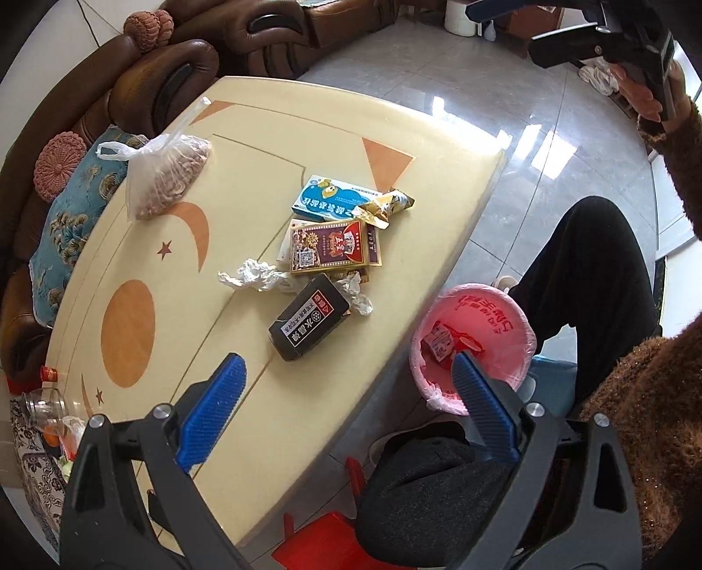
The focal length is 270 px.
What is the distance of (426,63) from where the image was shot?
3.705 feet

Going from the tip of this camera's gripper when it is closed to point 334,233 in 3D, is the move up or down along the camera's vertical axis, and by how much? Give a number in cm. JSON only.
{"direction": "up", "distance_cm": 8.9}

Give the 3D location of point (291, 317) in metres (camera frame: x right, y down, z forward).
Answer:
(-0.065, 0.039, 0.293)

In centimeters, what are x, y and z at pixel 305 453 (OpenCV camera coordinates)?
(-5.5, 20.8, 27.7)

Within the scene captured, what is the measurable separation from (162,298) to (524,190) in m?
1.14

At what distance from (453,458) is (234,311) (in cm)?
39.7

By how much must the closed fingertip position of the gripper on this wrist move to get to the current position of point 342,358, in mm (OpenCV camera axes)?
(-10, 54, 175)

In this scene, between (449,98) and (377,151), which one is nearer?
(377,151)

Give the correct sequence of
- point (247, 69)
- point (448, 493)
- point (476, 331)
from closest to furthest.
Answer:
point (448, 493) < point (476, 331) < point (247, 69)

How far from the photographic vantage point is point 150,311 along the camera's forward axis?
1.193ft

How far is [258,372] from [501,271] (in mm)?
756

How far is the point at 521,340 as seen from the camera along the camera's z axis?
0.47 metres

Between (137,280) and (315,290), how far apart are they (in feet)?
1.24

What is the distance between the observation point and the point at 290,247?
332mm

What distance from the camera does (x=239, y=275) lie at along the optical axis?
1.087 ft

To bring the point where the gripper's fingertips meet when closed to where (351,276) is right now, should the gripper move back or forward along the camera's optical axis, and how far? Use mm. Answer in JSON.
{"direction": "forward", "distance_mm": 164}

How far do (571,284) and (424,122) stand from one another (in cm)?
40.5

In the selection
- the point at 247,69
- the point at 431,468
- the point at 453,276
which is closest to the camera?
the point at 431,468

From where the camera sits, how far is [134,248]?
0.41 meters

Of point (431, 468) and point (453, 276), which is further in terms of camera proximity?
point (453, 276)

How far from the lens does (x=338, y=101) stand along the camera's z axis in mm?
440

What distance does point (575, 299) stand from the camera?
15.06 inches

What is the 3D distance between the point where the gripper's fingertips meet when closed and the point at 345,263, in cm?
17.2

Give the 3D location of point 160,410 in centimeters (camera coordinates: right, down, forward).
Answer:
(-6.1, 4.1, 6.3)

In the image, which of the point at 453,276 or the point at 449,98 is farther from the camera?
the point at 449,98

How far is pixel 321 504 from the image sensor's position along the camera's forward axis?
24.78 inches

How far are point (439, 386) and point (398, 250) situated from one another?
412mm
